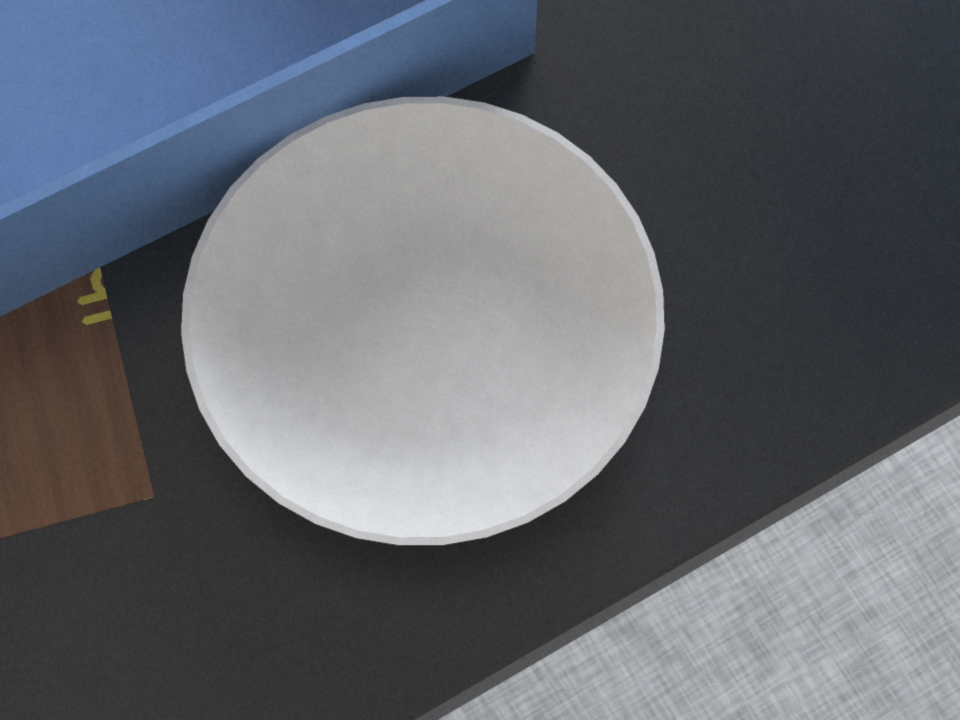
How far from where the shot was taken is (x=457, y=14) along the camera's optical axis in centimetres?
81.2

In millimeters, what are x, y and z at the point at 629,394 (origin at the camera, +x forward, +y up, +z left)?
(793, -13, -57)

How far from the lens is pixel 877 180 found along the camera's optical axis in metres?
0.85

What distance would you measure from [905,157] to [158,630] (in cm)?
35.9

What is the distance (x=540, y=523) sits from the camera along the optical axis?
80.5cm

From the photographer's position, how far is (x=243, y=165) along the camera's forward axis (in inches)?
32.68

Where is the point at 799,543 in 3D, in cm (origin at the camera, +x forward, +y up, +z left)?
(173.1, -15.3, -26.7)

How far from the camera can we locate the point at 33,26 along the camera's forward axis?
0.88m

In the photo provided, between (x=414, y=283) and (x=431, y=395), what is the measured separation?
48mm

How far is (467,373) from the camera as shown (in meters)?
0.82

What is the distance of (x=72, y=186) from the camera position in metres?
0.78

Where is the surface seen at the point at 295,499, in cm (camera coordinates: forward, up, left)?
(77.5, -5.2, 6.9)

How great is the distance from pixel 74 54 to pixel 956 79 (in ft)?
1.22

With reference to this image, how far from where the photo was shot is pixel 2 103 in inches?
34.11

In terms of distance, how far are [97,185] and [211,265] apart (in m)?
0.06

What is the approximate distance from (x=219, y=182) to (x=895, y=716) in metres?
1.02

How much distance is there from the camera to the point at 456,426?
815 mm

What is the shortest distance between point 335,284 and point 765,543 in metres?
0.96
